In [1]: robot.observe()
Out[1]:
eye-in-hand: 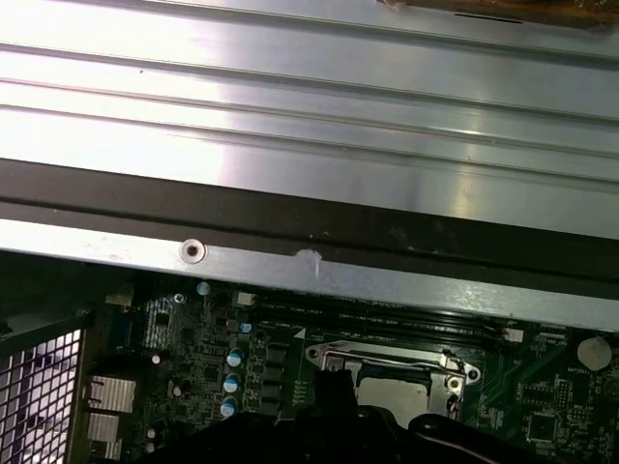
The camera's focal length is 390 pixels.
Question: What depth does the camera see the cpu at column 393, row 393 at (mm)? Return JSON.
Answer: {"result_mm": 217}

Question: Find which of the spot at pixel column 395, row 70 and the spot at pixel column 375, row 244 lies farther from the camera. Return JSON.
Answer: {"result": "spot at pixel column 395, row 70"}

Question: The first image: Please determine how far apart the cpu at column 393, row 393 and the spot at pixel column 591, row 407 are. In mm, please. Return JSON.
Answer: {"result_mm": 121}

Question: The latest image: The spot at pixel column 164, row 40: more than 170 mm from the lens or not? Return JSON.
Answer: {"result": true}

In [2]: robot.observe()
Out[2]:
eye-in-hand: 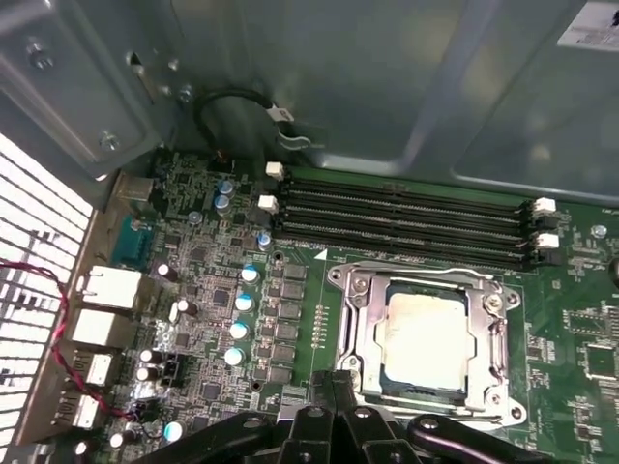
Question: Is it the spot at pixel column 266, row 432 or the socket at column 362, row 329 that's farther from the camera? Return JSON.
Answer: {"result": "socket at column 362, row 329"}

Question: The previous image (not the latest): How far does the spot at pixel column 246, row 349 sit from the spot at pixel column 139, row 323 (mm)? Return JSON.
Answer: {"result_mm": 65}

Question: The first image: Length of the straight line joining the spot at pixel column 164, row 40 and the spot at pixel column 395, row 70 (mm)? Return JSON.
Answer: {"result_mm": 151}

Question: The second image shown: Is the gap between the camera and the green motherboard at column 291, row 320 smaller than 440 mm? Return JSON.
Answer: {"result": true}

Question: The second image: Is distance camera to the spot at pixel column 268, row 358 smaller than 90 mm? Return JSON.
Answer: {"result": false}

